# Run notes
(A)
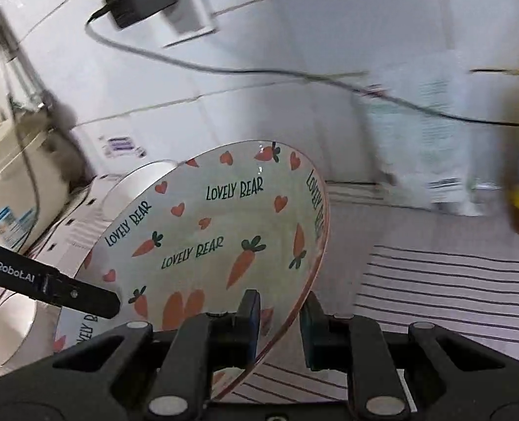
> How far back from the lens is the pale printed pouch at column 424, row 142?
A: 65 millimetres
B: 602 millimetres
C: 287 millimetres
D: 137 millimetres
C: 287 millimetres
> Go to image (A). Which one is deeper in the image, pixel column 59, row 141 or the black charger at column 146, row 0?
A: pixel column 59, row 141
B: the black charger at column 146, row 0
A: pixel column 59, row 141
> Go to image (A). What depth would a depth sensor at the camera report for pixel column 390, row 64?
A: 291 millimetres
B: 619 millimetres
A: 291 millimetres
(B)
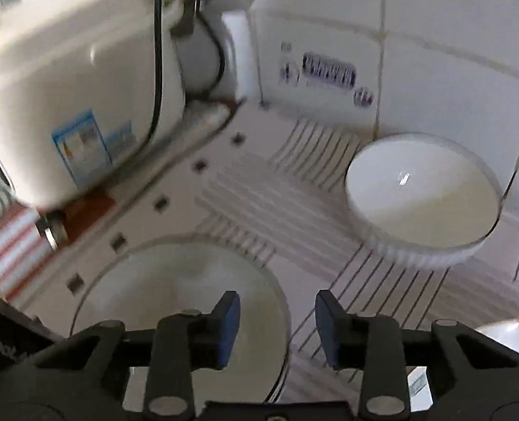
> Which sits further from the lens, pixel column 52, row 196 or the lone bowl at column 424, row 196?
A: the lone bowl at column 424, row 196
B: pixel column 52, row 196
B: pixel column 52, row 196
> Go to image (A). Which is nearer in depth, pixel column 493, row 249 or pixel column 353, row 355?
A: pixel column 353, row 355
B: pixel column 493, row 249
A: pixel column 353, row 355
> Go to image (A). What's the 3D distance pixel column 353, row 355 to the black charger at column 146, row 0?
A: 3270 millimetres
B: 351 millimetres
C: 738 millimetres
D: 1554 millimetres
B: 351 millimetres
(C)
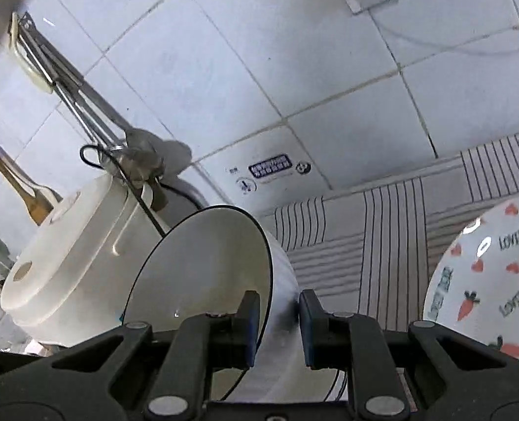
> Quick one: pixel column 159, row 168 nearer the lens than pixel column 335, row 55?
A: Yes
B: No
B: No
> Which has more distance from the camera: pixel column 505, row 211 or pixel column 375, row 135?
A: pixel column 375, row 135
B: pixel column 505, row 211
A: pixel column 375, row 135
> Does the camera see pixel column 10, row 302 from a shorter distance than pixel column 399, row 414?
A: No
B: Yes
A: No
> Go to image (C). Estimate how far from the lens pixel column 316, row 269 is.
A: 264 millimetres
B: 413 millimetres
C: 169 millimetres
B: 413 millimetres
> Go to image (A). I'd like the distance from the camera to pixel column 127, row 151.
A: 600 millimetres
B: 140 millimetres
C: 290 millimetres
A: 600 millimetres
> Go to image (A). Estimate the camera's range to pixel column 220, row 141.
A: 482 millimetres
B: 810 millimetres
A: 482 millimetres
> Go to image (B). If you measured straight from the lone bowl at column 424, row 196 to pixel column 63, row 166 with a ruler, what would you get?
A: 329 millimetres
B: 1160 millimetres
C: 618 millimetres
A: 329 millimetres
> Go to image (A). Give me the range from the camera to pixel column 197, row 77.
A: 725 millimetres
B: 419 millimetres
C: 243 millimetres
B: 419 millimetres
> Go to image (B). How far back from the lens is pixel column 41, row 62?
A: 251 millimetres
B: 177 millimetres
A: 251 millimetres
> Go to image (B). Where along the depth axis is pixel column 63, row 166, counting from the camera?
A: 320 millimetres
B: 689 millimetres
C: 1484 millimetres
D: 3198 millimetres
A: 320 millimetres
